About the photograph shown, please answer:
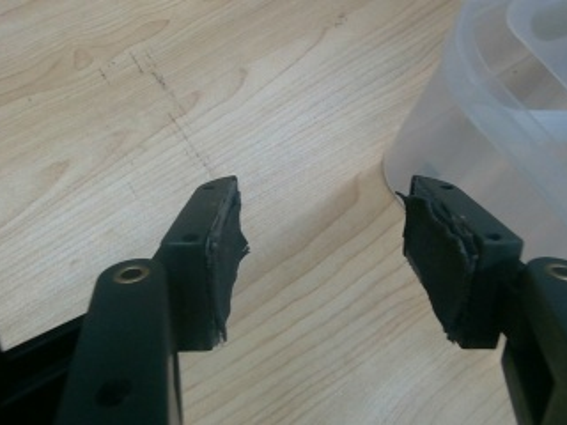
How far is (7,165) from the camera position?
0.21 metres

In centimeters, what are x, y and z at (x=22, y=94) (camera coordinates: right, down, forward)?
(-14.9, -6.7, 22.4)

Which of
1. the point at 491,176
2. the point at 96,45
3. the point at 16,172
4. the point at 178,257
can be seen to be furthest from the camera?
the point at 96,45

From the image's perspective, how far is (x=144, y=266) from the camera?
3.04 inches

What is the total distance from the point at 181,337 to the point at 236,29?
0.727 feet

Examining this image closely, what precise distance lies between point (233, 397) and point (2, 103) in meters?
0.20

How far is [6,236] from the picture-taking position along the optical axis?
0.20 meters

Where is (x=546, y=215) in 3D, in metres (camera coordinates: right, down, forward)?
(0.096, 0.001, 0.136)

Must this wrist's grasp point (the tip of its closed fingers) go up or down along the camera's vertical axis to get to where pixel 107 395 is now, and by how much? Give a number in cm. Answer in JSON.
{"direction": "down", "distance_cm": 2.2}

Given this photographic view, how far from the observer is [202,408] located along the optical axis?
0.18m

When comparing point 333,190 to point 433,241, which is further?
point 333,190

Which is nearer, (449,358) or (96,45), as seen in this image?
(449,358)

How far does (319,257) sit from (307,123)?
0.270ft

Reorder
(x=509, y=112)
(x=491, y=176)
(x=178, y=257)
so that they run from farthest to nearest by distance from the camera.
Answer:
(x=491, y=176), (x=509, y=112), (x=178, y=257)

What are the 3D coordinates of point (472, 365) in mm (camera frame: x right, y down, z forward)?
(97, 79, 193)

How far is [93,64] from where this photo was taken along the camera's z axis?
0.767ft

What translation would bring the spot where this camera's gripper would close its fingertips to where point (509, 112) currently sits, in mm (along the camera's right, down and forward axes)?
(60, -35, 12)

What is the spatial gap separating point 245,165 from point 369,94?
92 millimetres

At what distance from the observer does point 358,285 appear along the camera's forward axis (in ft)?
0.66

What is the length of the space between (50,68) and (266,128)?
133 millimetres

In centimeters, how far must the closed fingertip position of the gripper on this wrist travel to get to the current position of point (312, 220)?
10.1

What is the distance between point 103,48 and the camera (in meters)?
0.24

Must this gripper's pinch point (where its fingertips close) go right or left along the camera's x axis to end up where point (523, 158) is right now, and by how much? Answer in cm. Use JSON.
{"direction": "right", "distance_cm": 6.3}

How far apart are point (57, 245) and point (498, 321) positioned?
0.20 meters

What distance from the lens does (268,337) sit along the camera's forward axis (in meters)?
0.19

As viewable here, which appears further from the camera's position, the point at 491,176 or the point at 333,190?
the point at 333,190

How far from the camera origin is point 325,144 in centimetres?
22.7
